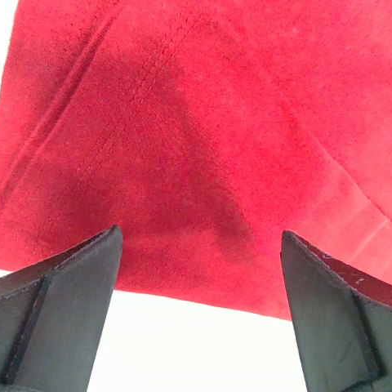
Distance, the red cloth at x=222, y=122 to point x=242, y=163?
2.6 centimeters

Please report the distance between the lens and point x=242, y=163.
16.8 centimeters

distance from camera to the red cloth at x=222, y=122?
15.4 centimeters

What distance separates point x=238, y=79 from point x=181, y=126?
3.4 centimeters

Find the depth of point x=238, y=79.
14.8 centimeters

